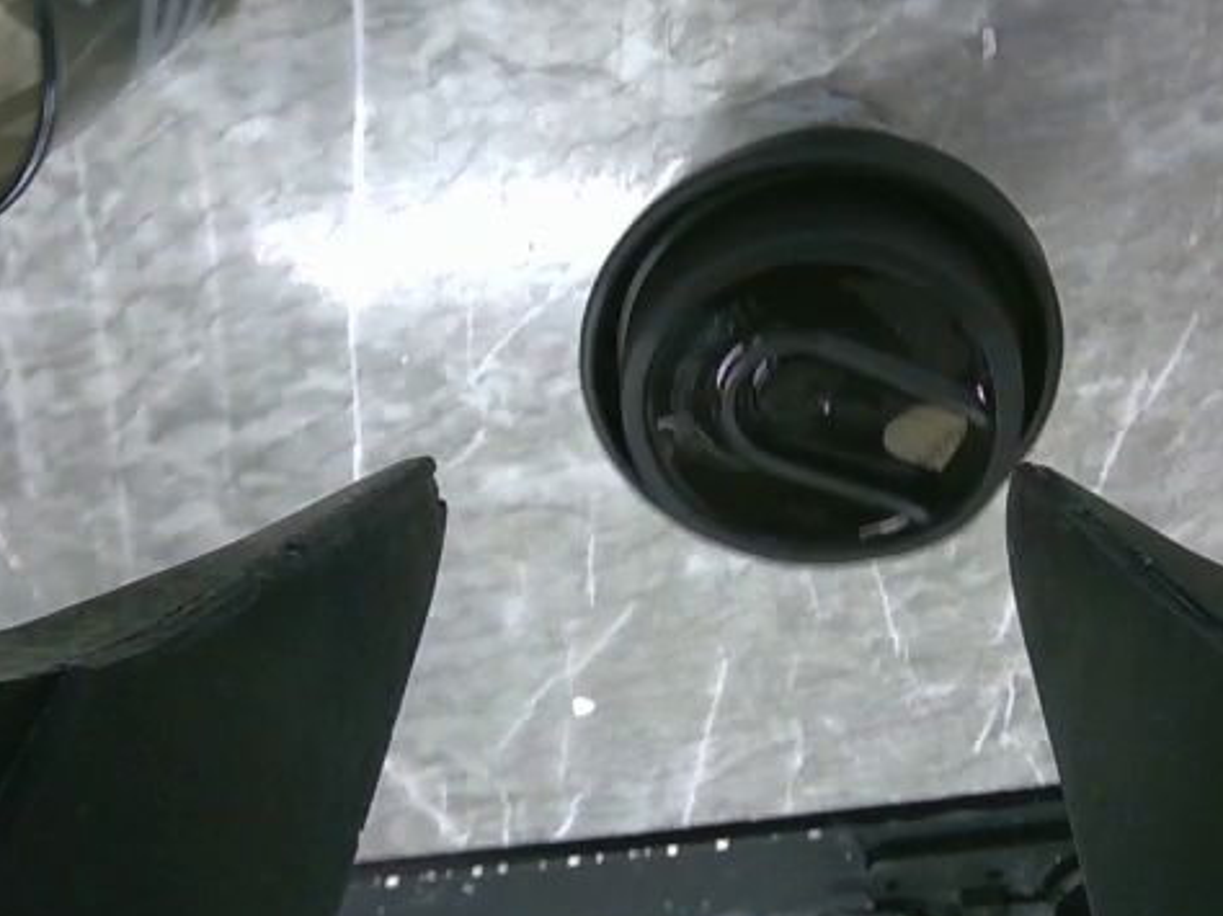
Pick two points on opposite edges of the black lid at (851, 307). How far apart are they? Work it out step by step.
Physical size ≈ 8.2 cm
Edges: (688, 526), (959, 164)
Size in the image = √((959 - 688)² + (526 - 164)²) = 452 px
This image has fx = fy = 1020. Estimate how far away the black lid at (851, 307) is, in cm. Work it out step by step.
Depth = focal length × physical size / size in the image = 1020 × 8.2 / 452 = 18.5 cm
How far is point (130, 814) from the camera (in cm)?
7.7
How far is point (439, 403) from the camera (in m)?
0.306
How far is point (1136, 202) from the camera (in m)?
0.270
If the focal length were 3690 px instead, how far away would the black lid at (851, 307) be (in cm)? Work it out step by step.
Depth = focal length × physical size / size in the image = 3690 × 8.2 / 452 = 66.9 cm
